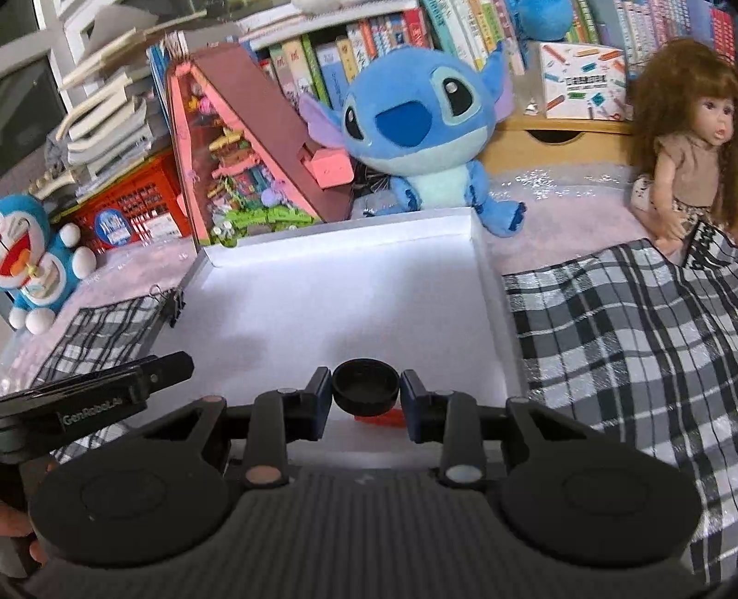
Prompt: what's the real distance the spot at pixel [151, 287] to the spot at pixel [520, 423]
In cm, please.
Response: In the real scene, the spot at pixel [151, 287] and the spot at pixel [520, 423] are separated by 45.3 cm, point to point.

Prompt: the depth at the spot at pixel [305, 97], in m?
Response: Measured from the camera, the spot at pixel [305, 97] is 0.324 m away.

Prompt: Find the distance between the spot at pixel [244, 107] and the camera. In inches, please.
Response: The spot at pixel [244, 107] sits 10.7 in from the camera.

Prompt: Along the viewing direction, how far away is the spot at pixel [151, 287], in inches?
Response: The range from the camera to the spot at pixel [151, 287] is 15.4 in.

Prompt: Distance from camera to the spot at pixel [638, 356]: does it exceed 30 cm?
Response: no

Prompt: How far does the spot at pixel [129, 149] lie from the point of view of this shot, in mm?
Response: The spot at pixel [129, 149] appears at a camera distance of 358 mm.

